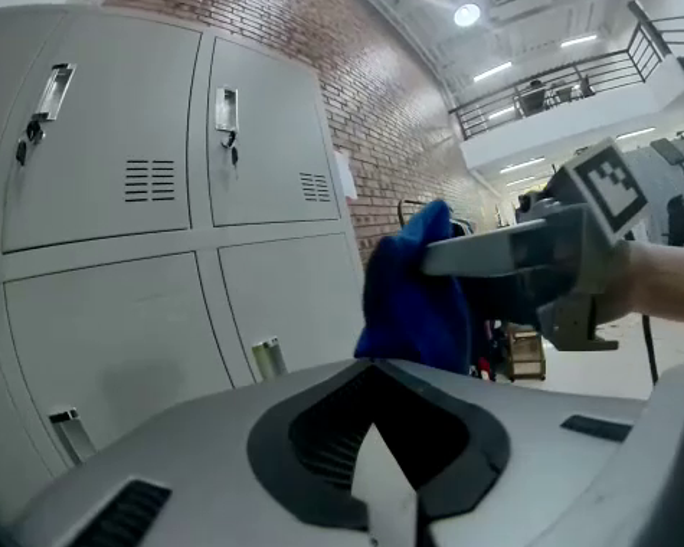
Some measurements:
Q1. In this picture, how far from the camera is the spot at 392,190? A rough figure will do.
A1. 148 centimeters

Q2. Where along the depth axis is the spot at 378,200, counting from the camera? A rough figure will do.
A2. 133 centimeters

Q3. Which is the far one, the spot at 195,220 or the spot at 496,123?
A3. the spot at 496,123

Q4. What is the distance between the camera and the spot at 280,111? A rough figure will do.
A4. 39 centimeters

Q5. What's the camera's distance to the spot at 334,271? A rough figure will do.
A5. 44 centimeters

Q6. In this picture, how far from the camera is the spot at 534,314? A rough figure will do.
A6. 13 centimeters

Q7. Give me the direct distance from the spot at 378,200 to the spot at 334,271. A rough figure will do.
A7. 103 centimeters

